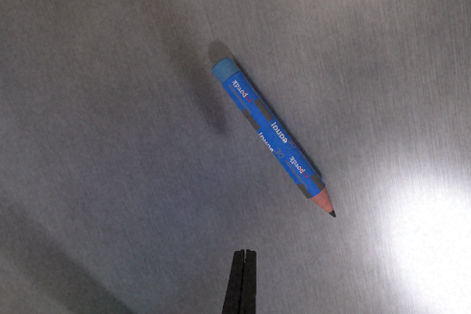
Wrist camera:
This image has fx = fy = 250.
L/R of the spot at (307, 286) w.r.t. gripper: right
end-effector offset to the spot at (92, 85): left 11.9 centimetres, up 6.1 centimetres, forward 9.9 centimetres
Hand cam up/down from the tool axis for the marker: up
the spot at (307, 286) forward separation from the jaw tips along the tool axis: 4.1 centimetres
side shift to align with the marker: right 1.2 centimetres
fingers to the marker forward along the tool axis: 4.4 centimetres
